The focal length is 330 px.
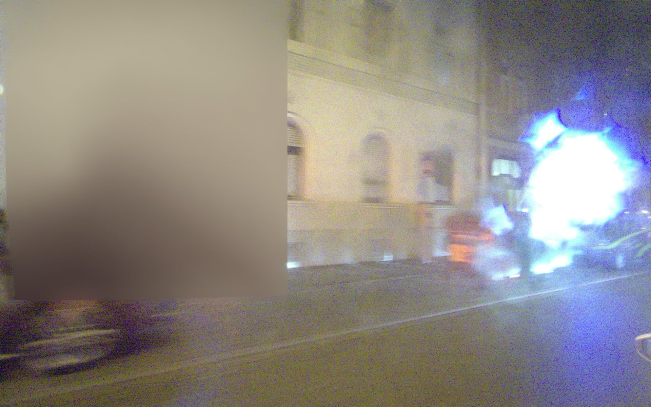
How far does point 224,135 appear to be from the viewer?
7.46 metres

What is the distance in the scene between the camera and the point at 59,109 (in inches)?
235

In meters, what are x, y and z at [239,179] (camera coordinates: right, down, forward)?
(-2.02, -0.57, 7.63)

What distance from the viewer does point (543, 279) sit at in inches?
280

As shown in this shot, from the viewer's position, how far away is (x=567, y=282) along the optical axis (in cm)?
693

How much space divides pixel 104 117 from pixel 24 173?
1.57 metres

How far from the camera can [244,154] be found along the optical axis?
303 inches

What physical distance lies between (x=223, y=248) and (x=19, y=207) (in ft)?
11.4

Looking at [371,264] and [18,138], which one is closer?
[18,138]

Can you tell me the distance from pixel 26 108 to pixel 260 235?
472cm

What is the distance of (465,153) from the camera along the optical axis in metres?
11.7

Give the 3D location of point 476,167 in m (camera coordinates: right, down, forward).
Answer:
(5.28, -1.31, 11.85)

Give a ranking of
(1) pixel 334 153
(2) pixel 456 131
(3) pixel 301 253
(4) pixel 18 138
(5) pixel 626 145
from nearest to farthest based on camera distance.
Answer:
(4) pixel 18 138, (3) pixel 301 253, (1) pixel 334 153, (2) pixel 456 131, (5) pixel 626 145

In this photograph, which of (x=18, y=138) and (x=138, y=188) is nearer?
(x=18, y=138)

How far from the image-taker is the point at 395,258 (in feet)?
32.1

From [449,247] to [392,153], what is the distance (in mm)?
3958

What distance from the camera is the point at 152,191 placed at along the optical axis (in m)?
7.01

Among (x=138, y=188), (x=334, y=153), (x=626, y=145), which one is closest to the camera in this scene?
(x=138, y=188)

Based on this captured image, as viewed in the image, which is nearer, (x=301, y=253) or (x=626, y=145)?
(x=301, y=253)

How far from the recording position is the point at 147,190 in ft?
22.9

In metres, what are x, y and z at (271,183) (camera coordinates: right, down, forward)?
(-1.44, -0.55, 8.44)

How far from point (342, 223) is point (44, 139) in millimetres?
6423

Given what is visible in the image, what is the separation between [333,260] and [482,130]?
7507 mm
